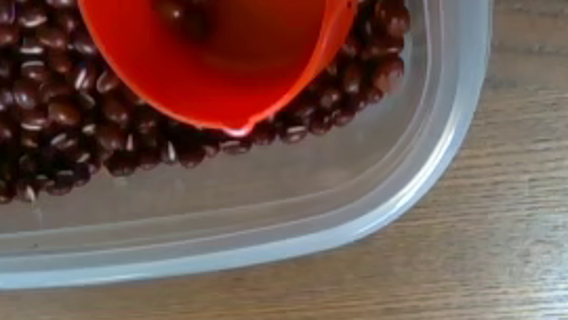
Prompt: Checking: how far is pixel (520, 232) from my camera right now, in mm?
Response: about 214 mm

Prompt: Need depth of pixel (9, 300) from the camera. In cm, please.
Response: about 24.8 cm

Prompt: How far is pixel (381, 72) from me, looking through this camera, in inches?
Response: about 6.2 in

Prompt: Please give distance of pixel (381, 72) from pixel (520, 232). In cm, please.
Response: about 8.7 cm

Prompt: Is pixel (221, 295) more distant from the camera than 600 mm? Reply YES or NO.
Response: NO

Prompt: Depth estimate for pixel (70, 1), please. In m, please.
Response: about 0.159 m

